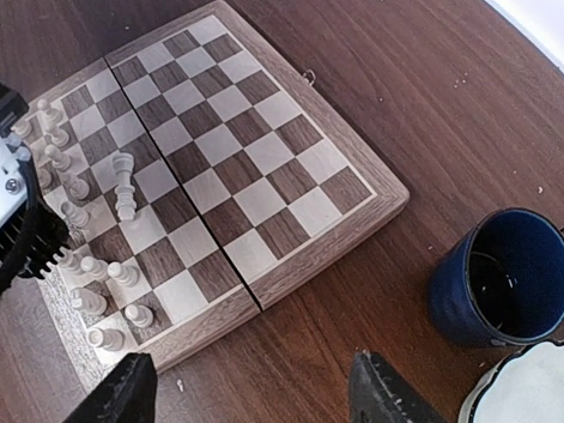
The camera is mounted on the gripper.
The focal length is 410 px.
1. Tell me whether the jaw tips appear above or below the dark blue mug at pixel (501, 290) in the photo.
The jaw tips appear below the dark blue mug at pixel (501, 290) in the photo.
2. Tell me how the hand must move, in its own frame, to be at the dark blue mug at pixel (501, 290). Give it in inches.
In the end effector's own frame, reaching the dark blue mug at pixel (501, 290) takes a move of 7.9 in to the right, 4.5 in down and 5.5 in forward.
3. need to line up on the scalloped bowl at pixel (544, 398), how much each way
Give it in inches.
Slide 8.3 in to the right and 5.9 in down.
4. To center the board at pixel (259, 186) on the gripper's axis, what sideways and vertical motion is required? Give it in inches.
The alignment correction needed for the board at pixel (259, 186) in gripper coordinates is 0.3 in to the right and 2.2 in down.
